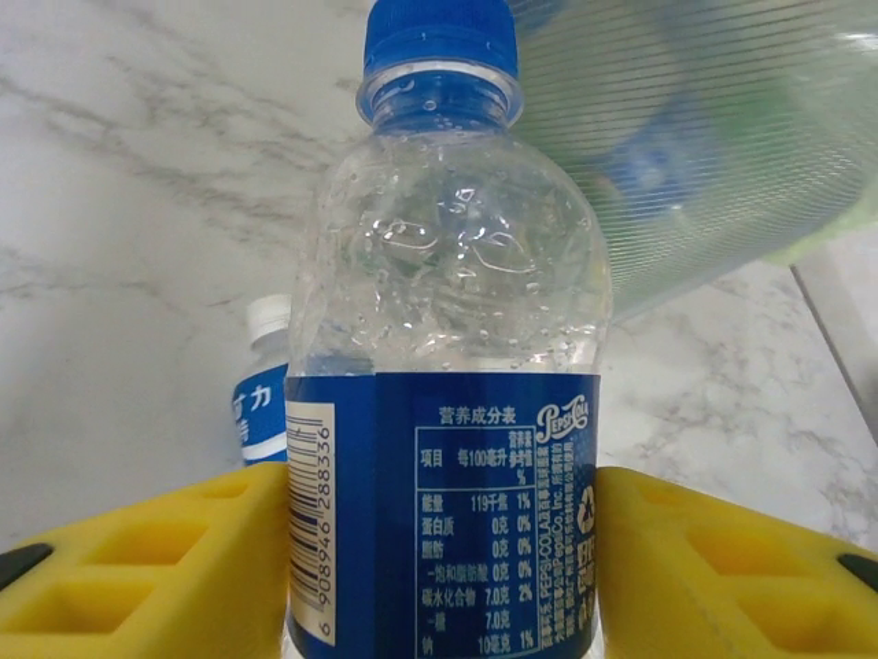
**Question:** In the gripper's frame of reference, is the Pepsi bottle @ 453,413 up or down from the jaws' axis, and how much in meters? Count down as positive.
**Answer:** -0.028

